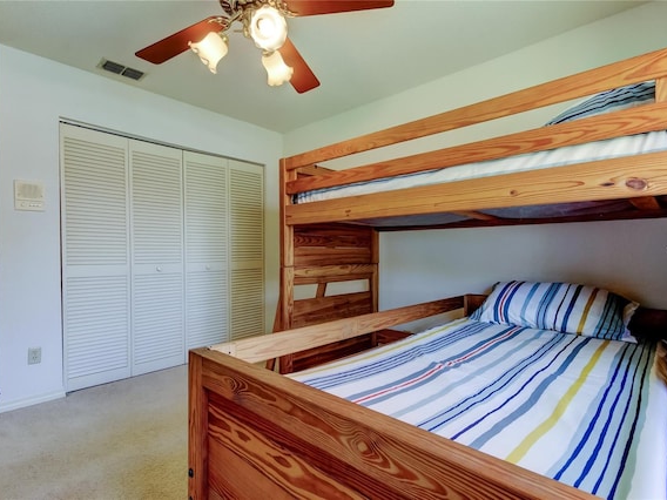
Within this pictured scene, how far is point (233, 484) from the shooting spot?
2.75 ft

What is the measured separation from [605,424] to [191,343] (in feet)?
9.77

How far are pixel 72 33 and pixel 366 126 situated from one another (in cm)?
214

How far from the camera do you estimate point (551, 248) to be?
2124 mm

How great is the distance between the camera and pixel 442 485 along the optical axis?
0.46 metres

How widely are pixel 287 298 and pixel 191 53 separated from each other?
1.75m

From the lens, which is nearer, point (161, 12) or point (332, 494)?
point (332, 494)

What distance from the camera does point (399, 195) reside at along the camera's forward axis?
1.47 metres

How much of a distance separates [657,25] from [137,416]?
12.1 feet

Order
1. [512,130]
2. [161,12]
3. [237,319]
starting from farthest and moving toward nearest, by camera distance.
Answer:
[237,319] > [512,130] > [161,12]

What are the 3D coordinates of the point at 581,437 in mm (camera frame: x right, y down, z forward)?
(594, 448, 799)

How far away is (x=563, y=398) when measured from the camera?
39.7 inches

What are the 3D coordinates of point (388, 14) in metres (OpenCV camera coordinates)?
(0.31, -1.32, 1.87)

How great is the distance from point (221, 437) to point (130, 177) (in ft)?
8.20

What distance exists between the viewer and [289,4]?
141 cm

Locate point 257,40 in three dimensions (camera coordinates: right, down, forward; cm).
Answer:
(-32, -90, 143)

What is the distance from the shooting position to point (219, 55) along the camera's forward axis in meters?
1.57

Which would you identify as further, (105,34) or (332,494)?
(105,34)

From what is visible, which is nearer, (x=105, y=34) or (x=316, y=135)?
(x=105, y=34)

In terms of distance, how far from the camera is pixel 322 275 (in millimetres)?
2136

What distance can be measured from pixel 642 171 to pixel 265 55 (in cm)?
157

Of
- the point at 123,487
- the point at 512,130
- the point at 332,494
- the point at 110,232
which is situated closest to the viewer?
the point at 332,494

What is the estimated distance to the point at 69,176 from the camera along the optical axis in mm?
2406
